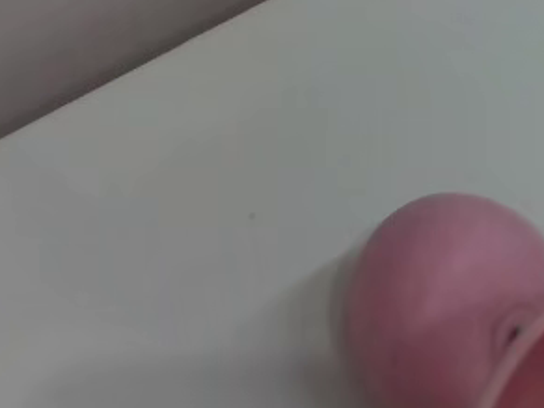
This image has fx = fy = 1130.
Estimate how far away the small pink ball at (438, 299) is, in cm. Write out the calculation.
True span: about 6.5 cm
Edge pixels: (364, 393), (509, 211)
Span in pixels = sqrt((509 - 364)^2 + (393 - 211)^2) = 233 px
Depth = focal length * true span / span in pixels = 1130 * 6.5 / 233 = 31.5 cm
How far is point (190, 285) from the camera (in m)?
0.362
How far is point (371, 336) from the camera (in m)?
0.308
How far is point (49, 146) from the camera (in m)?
0.403
